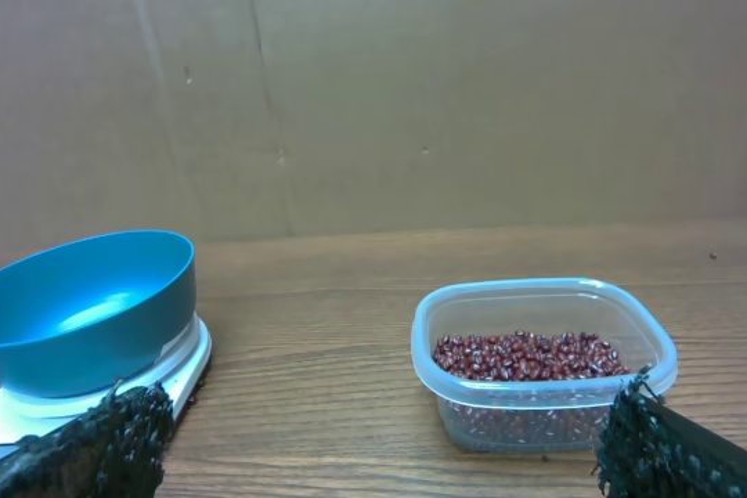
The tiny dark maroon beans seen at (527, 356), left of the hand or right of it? Right.
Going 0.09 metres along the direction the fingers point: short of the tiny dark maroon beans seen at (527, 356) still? Yep.
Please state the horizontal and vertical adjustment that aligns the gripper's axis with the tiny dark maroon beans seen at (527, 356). 0.094 metres right, 0.129 metres down.
